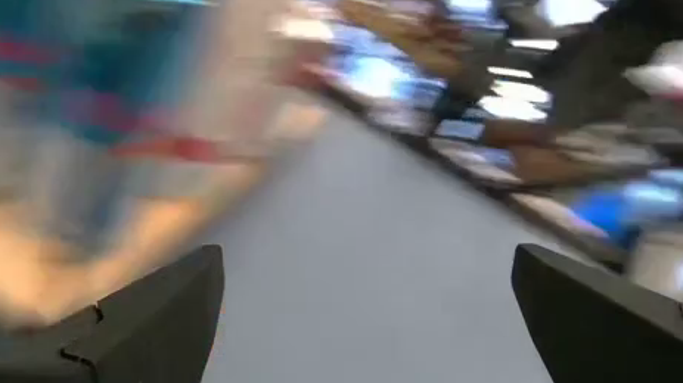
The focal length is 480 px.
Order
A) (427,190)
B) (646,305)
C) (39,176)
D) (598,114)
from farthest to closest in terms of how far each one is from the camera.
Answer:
(427,190) → (598,114) → (39,176) → (646,305)

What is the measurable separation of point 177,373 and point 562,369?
0.07 meters

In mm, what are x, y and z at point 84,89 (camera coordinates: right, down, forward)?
(-98, -39, 177)

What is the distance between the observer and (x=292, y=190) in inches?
19.16

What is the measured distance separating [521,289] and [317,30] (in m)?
0.27

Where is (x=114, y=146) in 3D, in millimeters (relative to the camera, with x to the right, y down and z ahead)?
(-90, -18, 184)

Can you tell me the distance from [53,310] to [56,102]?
8.4 centimetres

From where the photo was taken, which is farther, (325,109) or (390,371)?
(325,109)

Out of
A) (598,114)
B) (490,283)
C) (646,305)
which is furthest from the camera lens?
(490,283)

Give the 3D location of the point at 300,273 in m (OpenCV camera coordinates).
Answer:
(-0.033, 0.065, 0.381)

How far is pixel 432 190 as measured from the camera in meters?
0.71

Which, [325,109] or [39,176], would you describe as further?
[325,109]

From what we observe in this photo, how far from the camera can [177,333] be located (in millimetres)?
81

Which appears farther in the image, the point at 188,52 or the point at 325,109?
the point at 325,109

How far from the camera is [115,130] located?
18.1 centimetres

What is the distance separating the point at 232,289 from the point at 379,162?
0.40m

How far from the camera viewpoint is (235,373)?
27.2 centimetres

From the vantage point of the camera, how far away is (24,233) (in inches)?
8.30

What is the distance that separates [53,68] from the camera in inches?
7.05

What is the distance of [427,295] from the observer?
17.97 inches

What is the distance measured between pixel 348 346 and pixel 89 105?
0.782 ft

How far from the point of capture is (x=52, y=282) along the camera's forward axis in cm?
20.0

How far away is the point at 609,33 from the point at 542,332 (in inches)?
12.25
